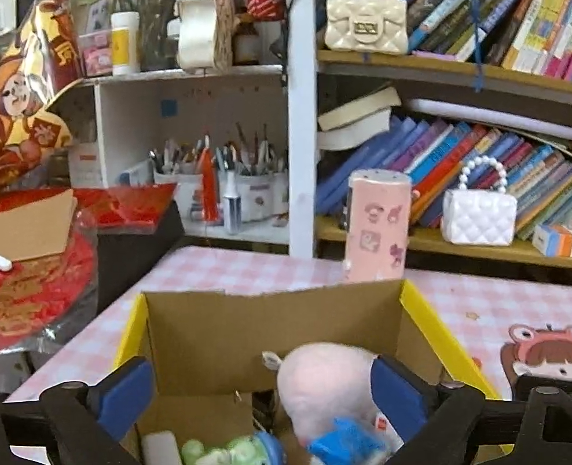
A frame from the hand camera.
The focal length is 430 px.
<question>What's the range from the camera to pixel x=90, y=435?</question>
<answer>2.7 inches</answer>
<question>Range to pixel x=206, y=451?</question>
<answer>11.1 inches</answer>
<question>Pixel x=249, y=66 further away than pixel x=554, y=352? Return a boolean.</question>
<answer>True</answer>
